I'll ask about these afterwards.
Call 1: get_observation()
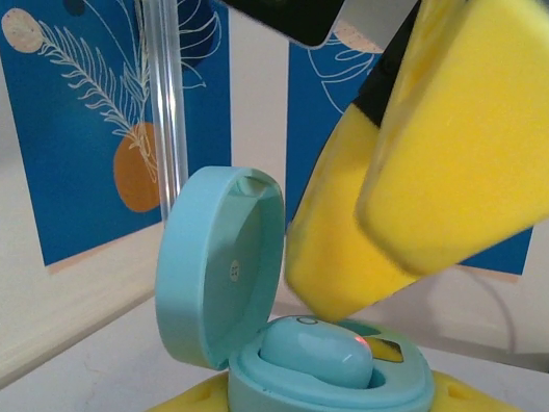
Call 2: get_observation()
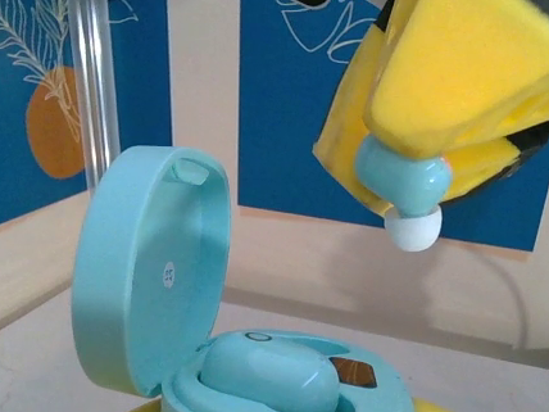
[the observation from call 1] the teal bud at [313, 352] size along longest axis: 0.022 m.
